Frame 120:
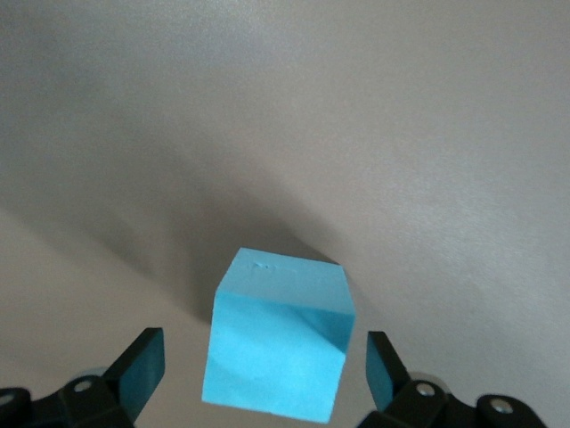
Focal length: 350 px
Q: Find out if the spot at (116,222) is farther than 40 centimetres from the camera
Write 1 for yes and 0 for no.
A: 0
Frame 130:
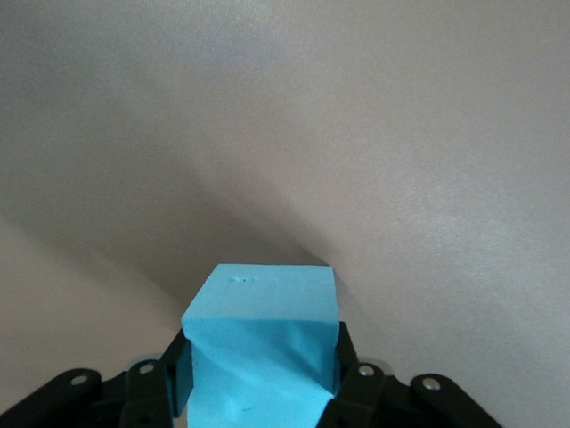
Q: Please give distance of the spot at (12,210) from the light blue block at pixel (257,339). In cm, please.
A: It comes to 15.5 centimetres.
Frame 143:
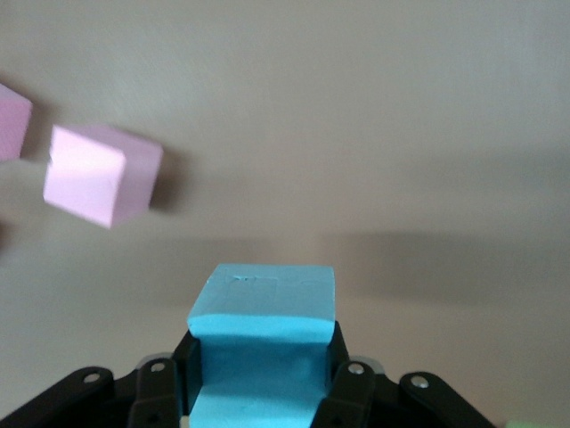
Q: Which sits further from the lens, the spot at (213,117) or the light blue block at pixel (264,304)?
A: I think the spot at (213,117).
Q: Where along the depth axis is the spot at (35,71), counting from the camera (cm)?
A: It's 31.1 centimetres away.
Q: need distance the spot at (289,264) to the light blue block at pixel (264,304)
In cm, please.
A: Best guess: 18.5 centimetres.
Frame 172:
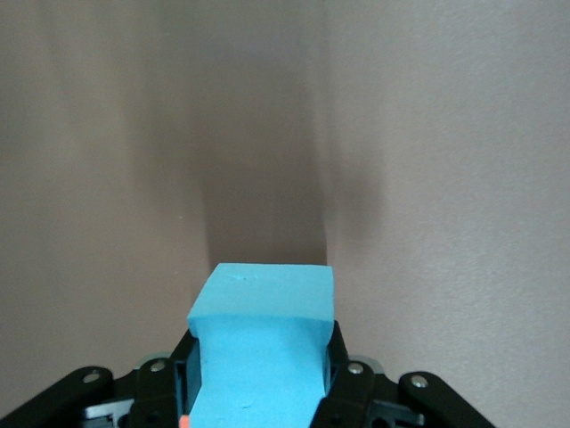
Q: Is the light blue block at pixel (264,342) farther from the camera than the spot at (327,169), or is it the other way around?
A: Looks like the spot at (327,169).
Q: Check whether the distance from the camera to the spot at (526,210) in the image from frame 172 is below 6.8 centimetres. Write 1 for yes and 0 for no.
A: 0
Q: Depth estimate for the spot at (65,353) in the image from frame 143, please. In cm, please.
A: Looks like 39.7 centimetres.
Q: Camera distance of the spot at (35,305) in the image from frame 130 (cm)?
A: The camera is 19.8 centimetres from the spot at (35,305) in the image from frame 130.
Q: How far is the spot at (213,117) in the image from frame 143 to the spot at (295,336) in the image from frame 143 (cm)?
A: Approximately 22.2 centimetres.
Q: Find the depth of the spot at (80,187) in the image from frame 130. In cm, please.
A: 18.0 centimetres or so.
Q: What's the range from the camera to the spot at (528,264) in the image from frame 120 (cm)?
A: 19.8 centimetres or so.
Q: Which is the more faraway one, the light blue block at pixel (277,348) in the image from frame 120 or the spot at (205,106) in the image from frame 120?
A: I think the spot at (205,106) in the image from frame 120.
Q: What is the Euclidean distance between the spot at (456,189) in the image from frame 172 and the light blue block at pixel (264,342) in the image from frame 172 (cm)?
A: They're about 12.1 centimetres apart.
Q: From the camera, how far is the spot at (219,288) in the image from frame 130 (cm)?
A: Roughly 15.7 centimetres from the viewpoint.
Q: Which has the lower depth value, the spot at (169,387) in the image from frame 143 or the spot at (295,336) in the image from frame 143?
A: The closer one is the spot at (169,387) in the image from frame 143.
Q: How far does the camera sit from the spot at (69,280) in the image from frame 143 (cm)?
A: It's about 36.8 centimetres away.
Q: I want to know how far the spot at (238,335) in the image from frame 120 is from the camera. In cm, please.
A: The camera is 14.9 centimetres from the spot at (238,335) in the image from frame 120.
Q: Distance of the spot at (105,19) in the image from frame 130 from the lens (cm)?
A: The camera is 16.1 centimetres from the spot at (105,19) in the image from frame 130.
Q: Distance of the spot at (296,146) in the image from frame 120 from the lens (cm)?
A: It's 18.8 centimetres away.
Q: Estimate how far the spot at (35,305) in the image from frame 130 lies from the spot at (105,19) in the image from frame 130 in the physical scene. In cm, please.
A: It comes to 16.1 centimetres.
